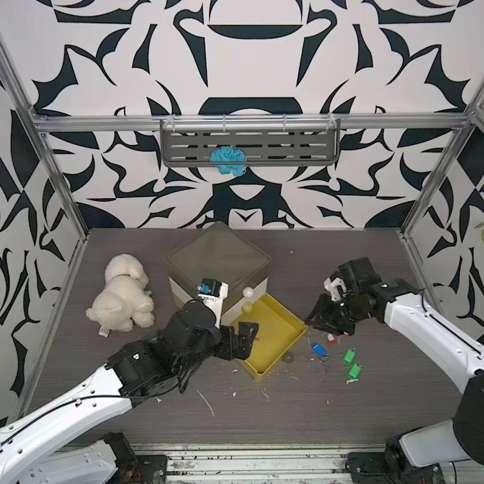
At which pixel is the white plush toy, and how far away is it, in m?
(126, 297), 0.924 m
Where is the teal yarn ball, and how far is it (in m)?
(226, 153), 0.927 m
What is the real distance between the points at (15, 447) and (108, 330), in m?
0.543
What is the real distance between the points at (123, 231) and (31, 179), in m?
0.355
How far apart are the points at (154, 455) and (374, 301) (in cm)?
58.0
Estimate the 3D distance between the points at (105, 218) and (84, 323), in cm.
42.8
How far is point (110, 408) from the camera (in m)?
0.454
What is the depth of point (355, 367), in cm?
91.1
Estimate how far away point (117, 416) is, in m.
0.492
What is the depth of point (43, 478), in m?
0.503
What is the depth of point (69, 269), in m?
1.178
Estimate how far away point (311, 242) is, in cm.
126.9
